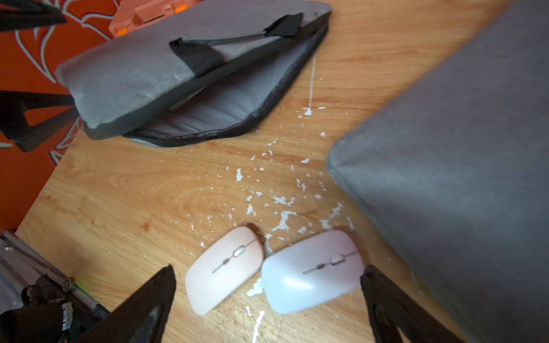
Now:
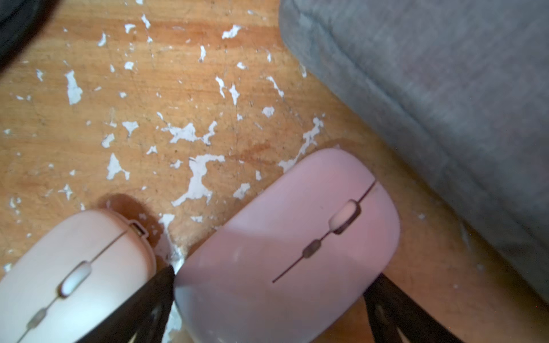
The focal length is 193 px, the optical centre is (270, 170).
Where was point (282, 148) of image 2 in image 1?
[322, 213]
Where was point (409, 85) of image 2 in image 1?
[369, 199]
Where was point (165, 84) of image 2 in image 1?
[275, 178]
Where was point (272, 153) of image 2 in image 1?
[317, 215]
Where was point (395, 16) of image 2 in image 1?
[362, 175]
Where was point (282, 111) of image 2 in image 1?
[324, 197]
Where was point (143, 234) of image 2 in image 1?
[260, 241]
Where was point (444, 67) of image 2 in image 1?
[379, 195]
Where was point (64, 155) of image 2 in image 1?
[231, 201]
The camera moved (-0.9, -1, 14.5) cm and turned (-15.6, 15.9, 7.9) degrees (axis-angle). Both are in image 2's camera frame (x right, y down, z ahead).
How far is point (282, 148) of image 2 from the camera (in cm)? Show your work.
Same point in image 1: (322, 213)
Lens distortion: small
Corrected for the turn = (322, 213) rotated by (15.6, -15.9, -7.9) degrees = (268, 156)
Shift in x = 268 - 282 = -14 px
Pixels from centre = 268 - 270 = -2 px
Depth = (focal length × move right - pixels from centre × move ahead) / shift = (193 × (-0.9) - (-2) × 14.5) / (-14) = (-173.7 - (-29)) / (-14) = -144.7 / (-14) = 10.3 cm
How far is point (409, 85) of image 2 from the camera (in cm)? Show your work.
Same point in image 1: (369, 199)
Lens distortion: small, but non-square pixels can throw off triangulation
Estimated depth ≈ 7.1 cm
